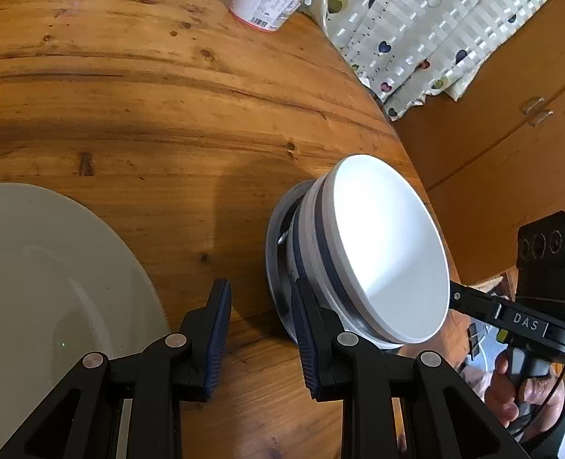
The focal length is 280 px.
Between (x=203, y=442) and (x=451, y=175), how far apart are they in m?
1.063

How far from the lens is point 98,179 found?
13.9cm

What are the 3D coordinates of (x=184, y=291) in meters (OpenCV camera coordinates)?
(-0.054, 0.035, 0.146)

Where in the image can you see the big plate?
[36, 275]

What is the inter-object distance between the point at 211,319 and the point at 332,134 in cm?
26.4

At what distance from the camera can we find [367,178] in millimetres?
152

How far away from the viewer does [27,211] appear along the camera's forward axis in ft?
0.270

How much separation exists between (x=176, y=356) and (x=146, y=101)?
189 millimetres

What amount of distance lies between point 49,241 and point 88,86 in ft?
0.466

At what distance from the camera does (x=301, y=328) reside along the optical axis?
92mm

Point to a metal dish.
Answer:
(276, 230)

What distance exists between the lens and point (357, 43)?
0.734m

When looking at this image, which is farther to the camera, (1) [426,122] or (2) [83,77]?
(1) [426,122]

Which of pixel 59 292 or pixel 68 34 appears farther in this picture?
pixel 68 34

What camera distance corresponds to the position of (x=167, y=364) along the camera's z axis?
0.222 ft

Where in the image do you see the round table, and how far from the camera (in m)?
(126, 94), 0.171 m

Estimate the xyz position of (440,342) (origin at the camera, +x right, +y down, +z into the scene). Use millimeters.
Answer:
(185, 132, 265)

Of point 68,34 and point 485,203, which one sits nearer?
point 68,34

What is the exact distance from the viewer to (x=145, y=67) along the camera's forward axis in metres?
0.191

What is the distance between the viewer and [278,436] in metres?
0.136
